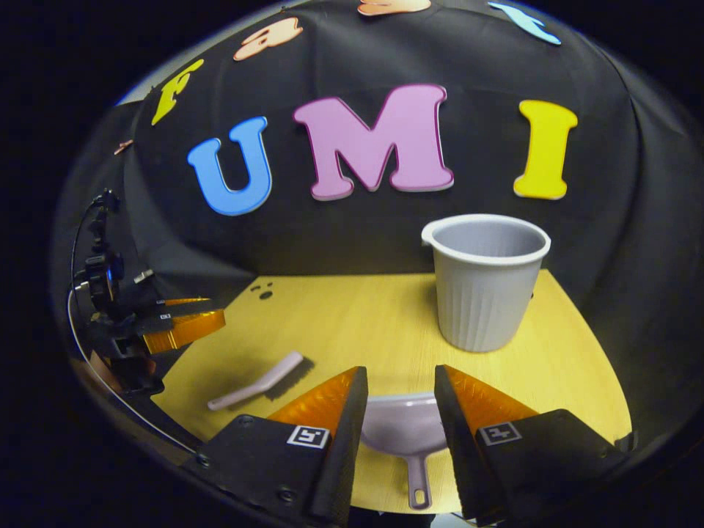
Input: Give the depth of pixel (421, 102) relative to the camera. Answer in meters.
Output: About 0.350 meters.
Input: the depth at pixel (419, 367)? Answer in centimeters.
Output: About 40.7 centimeters.
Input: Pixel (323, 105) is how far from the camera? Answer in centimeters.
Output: About 39.8 centimeters.
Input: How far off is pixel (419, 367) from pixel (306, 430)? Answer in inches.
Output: About 15.5 inches.
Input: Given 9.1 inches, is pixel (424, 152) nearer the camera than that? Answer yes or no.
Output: No.
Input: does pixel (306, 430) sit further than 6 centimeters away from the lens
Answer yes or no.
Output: Yes.
